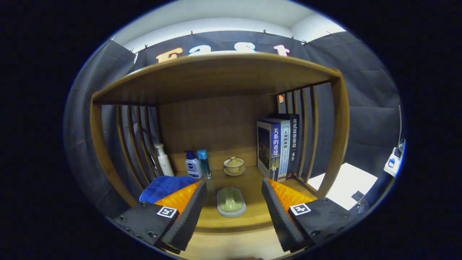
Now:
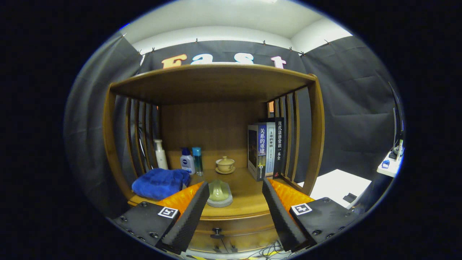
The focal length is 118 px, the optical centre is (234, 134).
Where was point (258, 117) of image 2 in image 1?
[267, 112]
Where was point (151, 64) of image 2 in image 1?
[145, 62]
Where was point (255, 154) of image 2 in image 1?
[267, 155]
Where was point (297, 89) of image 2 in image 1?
[317, 84]
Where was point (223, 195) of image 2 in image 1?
[236, 205]
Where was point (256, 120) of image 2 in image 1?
[266, 115]
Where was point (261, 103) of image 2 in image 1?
[270, 96]
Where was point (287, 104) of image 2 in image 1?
[303, 100]
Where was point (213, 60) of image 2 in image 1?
[212, 50]
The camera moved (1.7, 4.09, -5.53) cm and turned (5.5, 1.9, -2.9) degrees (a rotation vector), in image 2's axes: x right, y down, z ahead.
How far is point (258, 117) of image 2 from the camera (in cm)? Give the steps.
Same point in image 1: (267, 112)
Lens distortion: too large to triangulate
Depth by eye ≈ 58.8 cm
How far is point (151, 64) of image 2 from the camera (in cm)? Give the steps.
Same point in image 1: (145, 62)
Lens distortion: too large to triangulate
Depth by eye ≈ 77.8 cm
